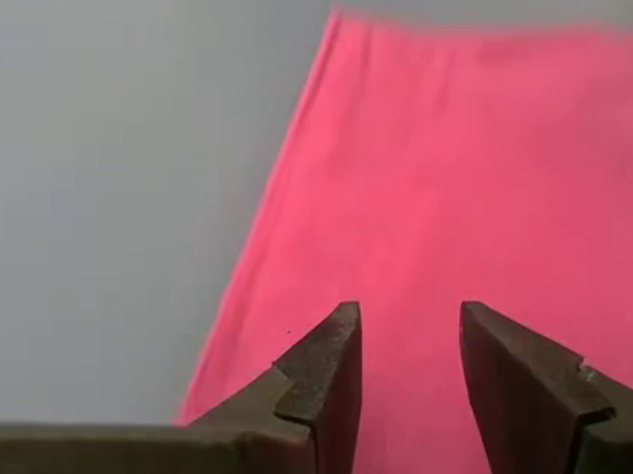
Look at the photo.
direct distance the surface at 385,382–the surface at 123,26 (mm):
280
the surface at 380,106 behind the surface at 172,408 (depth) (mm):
97
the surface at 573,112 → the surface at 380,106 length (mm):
95
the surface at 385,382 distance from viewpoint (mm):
153
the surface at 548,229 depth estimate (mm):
187
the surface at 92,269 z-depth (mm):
182
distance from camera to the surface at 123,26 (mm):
317
